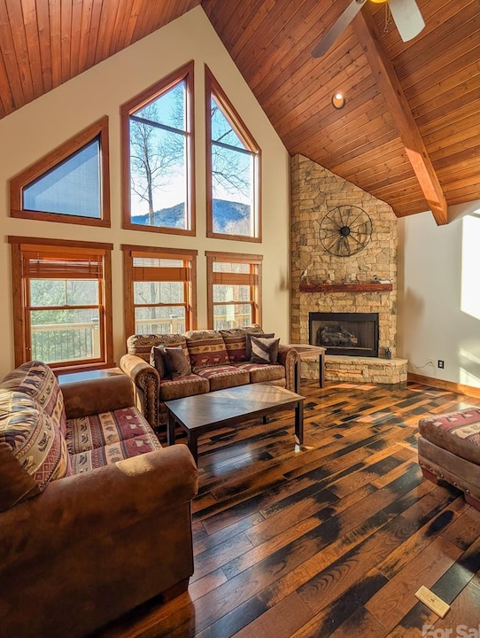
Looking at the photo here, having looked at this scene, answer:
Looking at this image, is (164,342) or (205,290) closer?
(164,342)

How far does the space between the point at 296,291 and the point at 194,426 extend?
12.9ft

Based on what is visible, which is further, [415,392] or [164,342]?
[415,392]

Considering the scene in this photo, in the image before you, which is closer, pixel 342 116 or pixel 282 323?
pixel 342 116

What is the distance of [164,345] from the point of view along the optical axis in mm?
3949

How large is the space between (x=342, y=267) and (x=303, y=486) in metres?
4.03

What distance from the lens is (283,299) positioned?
578 cm

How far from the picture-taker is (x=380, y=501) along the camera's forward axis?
2.26 meters

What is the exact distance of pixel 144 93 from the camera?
4040 mm

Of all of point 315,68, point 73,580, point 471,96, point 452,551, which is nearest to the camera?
point 73,580

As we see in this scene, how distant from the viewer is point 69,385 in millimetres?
2587

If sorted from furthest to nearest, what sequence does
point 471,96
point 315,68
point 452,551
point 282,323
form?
point 282,323, point 315,68, point 471,96, point 452,551

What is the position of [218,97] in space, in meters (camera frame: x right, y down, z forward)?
(-0.36, -3.67, 4.80)

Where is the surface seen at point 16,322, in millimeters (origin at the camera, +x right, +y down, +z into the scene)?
(-2574, 27, 3428)

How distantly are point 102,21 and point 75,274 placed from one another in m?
2.79

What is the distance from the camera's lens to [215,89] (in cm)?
472

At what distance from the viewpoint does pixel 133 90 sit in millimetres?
3940

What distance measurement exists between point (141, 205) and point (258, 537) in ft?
13.1

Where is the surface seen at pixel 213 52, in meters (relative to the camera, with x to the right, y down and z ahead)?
(-0.42, -4.25, 4.59)

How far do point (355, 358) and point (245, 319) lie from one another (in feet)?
6.46

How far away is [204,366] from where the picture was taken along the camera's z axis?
4179 mm

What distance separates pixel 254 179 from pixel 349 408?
4.05 metres

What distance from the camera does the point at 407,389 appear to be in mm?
4863
